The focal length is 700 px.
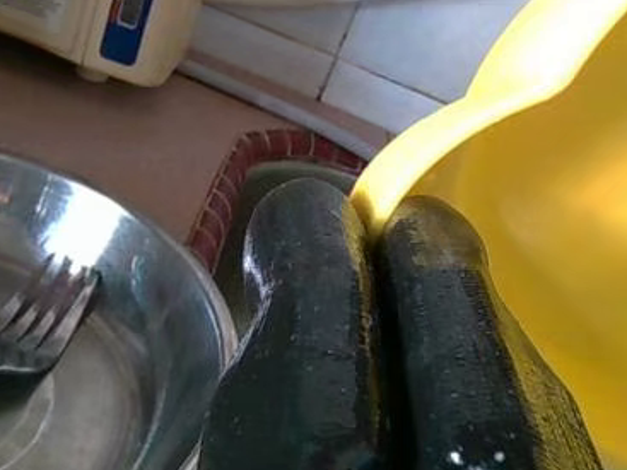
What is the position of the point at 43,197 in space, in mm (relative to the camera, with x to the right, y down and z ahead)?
(-90, -13, 228)

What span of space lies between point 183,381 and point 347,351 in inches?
5.53

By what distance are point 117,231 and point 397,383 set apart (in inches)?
7.12

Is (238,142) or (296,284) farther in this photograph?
(238,142)

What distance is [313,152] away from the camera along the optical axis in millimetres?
448

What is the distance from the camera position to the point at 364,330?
0.067 m

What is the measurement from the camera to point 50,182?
22.9 centimetres

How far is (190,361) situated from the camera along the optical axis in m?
0.199

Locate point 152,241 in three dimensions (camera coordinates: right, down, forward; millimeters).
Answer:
(-53, 2, 226)

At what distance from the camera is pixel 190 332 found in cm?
20.6

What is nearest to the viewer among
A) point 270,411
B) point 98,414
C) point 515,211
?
point 270,411

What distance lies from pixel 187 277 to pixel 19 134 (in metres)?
0.142

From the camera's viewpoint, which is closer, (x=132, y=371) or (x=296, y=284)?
(x=296, y=284)

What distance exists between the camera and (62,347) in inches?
8.23

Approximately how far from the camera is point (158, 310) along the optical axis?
21.6 centimetres

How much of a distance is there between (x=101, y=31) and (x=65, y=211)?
0.142 metres

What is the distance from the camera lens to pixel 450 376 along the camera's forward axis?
0.204 ft

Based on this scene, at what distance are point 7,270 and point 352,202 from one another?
0.153 meters

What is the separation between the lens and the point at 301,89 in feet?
1.688

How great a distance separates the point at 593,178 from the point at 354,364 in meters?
0.112

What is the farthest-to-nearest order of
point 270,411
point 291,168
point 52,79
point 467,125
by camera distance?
point 291,168, point 52,79, point 467,125, point 270,411

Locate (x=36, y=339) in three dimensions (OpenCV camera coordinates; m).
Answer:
(-0.083, 0.031, 0.209)

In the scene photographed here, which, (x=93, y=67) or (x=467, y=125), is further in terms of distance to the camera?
(x=93, y=67)
